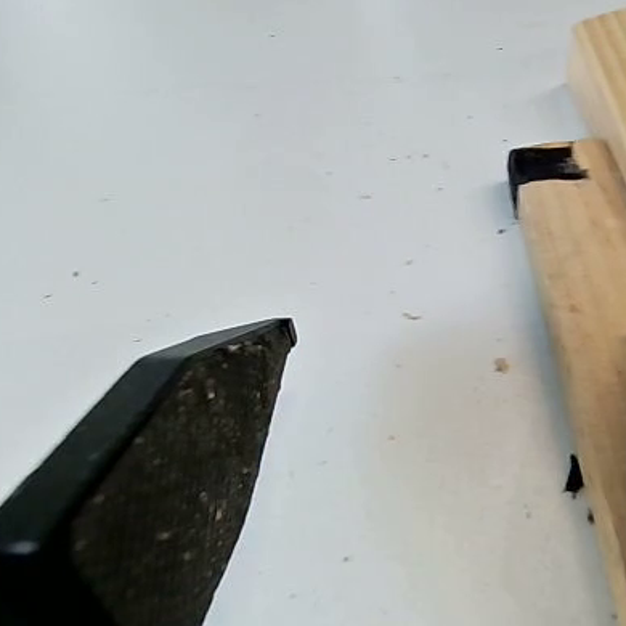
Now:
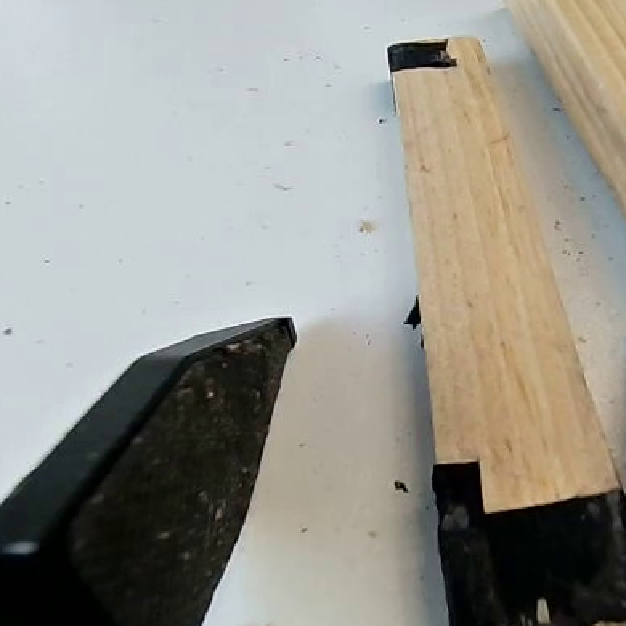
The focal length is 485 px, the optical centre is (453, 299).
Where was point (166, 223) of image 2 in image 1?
hidden
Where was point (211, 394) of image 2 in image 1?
on the gripper
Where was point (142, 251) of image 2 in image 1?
hidden
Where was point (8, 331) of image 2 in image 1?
hidden
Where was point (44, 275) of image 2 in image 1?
hidden
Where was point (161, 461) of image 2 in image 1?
on the gripper
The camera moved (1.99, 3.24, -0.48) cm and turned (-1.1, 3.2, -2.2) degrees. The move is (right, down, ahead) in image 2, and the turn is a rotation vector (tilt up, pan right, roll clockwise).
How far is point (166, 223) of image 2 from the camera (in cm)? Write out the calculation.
Match in image 1: hidden, so can't triangulate
Depth: about 12.5 cm
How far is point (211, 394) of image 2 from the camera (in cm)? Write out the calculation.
Match in image 1: it moves with the camera, so can't triangulate
Depth: about 7.1 cm
